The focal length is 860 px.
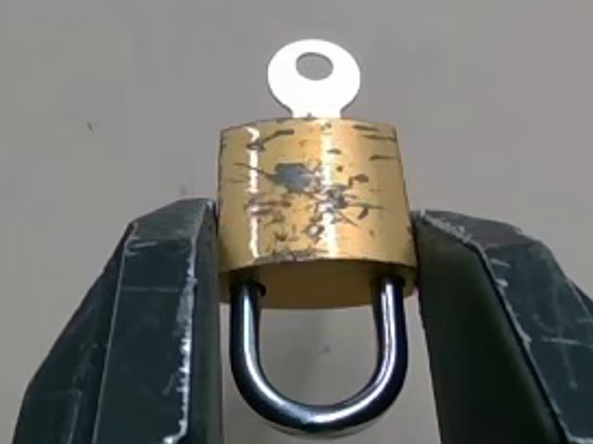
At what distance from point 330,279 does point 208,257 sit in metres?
0.017

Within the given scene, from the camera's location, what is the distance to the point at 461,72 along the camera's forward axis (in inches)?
8.14

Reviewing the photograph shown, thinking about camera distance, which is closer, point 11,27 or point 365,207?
point 365,207

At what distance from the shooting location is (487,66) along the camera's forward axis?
0.212m

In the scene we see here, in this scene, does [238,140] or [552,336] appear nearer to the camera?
[552,336]

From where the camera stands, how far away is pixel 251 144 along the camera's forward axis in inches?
4.28

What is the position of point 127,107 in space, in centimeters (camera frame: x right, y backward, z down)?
(-3.3, -16.8, -2.3)

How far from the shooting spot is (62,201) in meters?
0.150

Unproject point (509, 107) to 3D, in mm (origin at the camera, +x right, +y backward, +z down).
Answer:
(50, -204, -27)

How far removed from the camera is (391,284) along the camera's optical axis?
104 mm

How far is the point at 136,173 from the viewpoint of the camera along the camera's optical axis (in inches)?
6.24

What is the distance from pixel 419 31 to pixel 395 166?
110mm

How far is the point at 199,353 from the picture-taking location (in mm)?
71

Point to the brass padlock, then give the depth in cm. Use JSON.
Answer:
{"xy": [319, 216], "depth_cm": 10.2}

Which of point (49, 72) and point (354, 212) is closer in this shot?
point (354, 212)

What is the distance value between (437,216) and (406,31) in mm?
114

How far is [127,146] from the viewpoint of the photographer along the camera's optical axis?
0.162 meters
